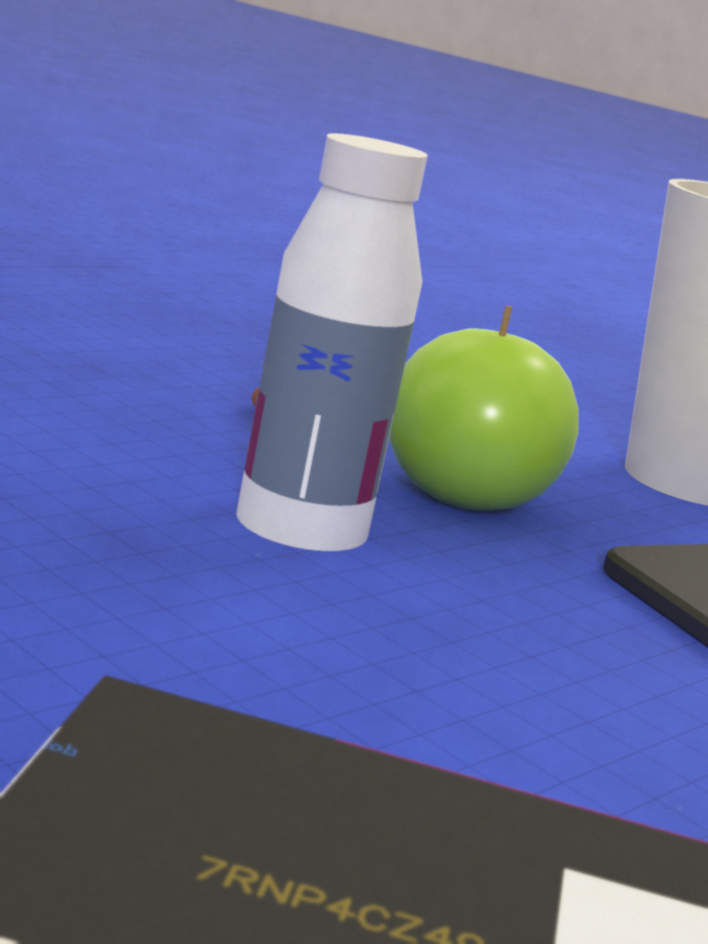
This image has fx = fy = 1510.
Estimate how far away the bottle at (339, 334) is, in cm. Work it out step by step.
Actual size ≈ 12.4 cm
Endpoints: (297, 547), (378, 140)
Size in pixels = √((378 - 297)² + (547 - 140)²) = 415 px
Distance = focal length · actual size / size in pixels = 1510 · 12.4 / 415 = 45.1 cm
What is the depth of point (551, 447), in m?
0.499
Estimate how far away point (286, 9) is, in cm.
406.0
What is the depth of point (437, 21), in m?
3.700
